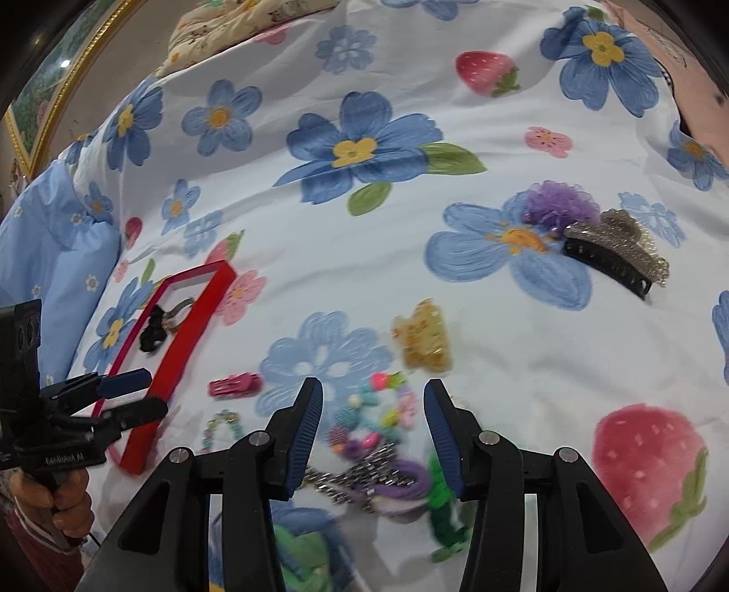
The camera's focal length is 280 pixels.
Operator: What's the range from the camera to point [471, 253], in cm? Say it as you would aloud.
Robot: twenty-two centimetres
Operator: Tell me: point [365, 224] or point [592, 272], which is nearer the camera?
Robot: point [592, 272]
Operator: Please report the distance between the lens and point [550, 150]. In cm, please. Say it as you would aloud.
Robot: twenty-nine centimetres
